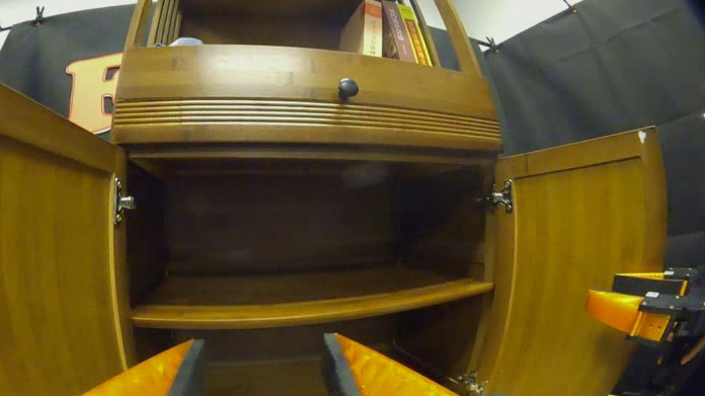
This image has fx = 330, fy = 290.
Operator: Looking at this photo, what's the depth of pixel [298, 110] in mm?
Robot: Roughly 382 millimetres
Operator: Camera distance of pixel [150, 242] in mm?
Robot: Roughly 471 millimetres
Operator: Identify whichever of pixel [254, 24] and pixel [118, 107] lies farther from the camera.
Robot: Pixel [254, 24]
Operator: i need the depth for pixel [75, 114]
Report lengths in mm.
Robot: Roughly 655 millimetres
